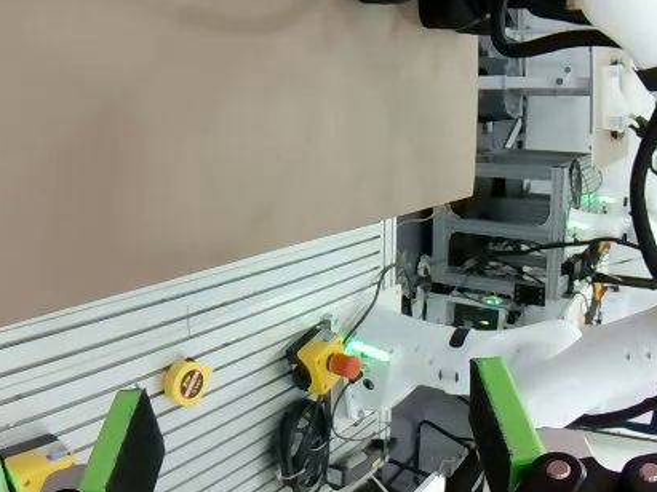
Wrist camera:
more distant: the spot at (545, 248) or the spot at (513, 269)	The spot at (513, 269).
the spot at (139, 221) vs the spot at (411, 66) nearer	The spot at (139, 221).
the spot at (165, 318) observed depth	70.5 centimeters.
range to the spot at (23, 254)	40.0 centimeters.
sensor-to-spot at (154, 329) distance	69.3 centimeters.
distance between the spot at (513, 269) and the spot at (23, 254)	279.9 centimeters.
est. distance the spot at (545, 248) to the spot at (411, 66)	190.7 centimeters.
